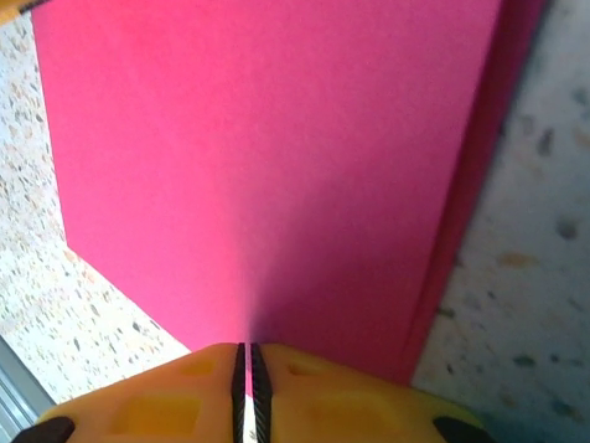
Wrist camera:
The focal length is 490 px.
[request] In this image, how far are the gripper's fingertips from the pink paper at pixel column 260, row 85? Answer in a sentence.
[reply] The straight-line distance between the gripper tips and the pink paper at pixel column 260, row 85 is 5.5 centimeters.
